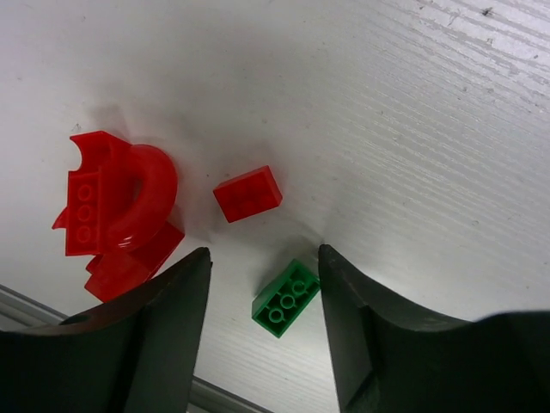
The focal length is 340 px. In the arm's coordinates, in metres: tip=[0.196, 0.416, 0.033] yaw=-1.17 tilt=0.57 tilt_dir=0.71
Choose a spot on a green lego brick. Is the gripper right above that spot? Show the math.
Green lego brick: at (286, 298)
Going straight down, the gripper lands at: (268, 246)
Error right in the picture ≈ 0.010 m
Error up in the picture ≈ -0.022 m
Picture right, in the arm's axes = (cos(yaw), sin(yaw)) = (cos(-1.17), sin(-1.17)) = (0.390, -0.921)
Picture up, in the arm's axes = (-sin(yaw), cos(yaw)) = (0.921, 0.390)
Move = error right · picture right + error up · picture up = 0.010 · (0.390, -0.921) + (-0.022) · (0.921, 0.390) = (-0.016, -0.018) m
Goal = tip + move = (0.196, 0.416) + (-0.016, -0.018) = (0.180, 0.398) m
Length of the move = √((-0.016)² + (-0.018)²) = 0.024 m
Lined up (within 0.02 m)? 0.024 ≥ 0.02, so no
